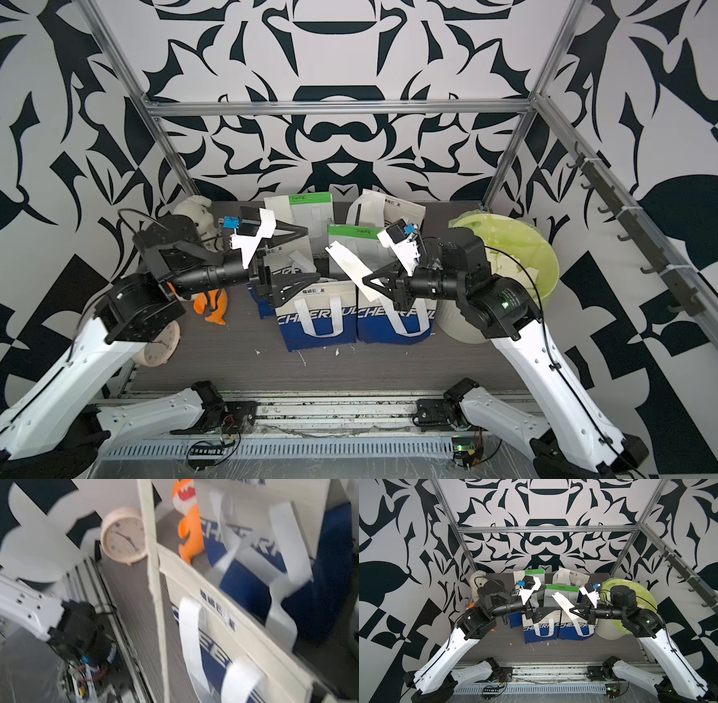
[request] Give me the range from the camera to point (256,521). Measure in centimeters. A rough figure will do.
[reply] 36 cm or so.
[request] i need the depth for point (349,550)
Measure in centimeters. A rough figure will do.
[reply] Estimated at 38 cm.
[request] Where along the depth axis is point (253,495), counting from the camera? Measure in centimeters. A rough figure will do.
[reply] Close to 35 cm.
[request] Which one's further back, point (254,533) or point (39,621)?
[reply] Probably point (39,621).
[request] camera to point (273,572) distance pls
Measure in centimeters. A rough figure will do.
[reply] Point (273,572) sits about 37 cm away.
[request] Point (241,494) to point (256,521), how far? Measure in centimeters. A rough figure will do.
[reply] It comes to 4 cm.
